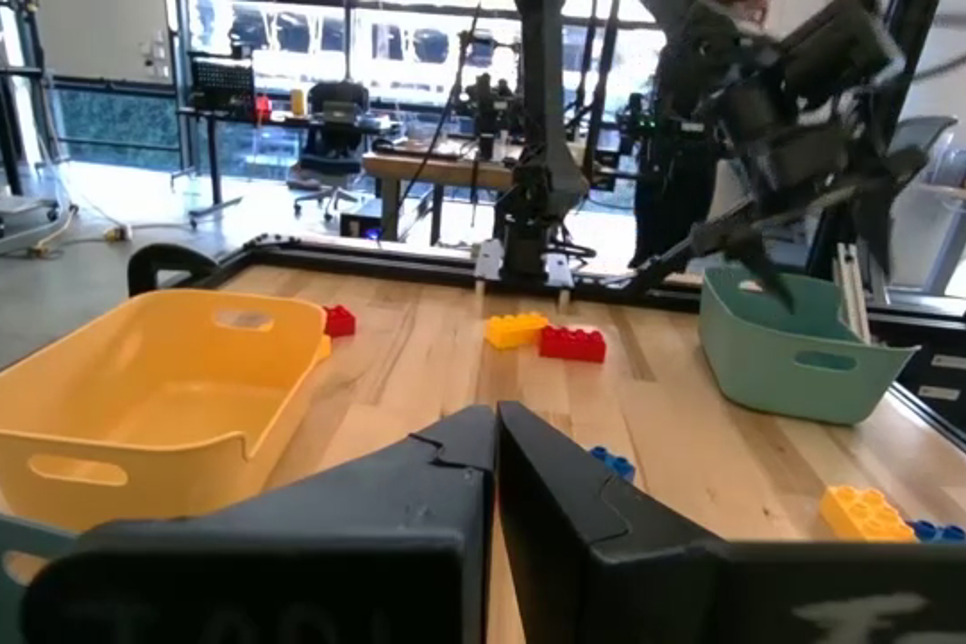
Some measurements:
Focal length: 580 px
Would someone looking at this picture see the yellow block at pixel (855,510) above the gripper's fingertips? no
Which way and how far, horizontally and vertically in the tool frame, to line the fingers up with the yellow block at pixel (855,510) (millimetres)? right: 248 mm; down: 173 mm
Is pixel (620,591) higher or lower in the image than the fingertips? lower
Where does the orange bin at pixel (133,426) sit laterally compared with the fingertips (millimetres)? left: 225 mm
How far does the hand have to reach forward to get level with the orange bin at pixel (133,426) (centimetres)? 25.7 cm
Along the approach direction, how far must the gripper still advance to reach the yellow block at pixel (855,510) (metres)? 0.200 m
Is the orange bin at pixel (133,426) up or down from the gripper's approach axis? down
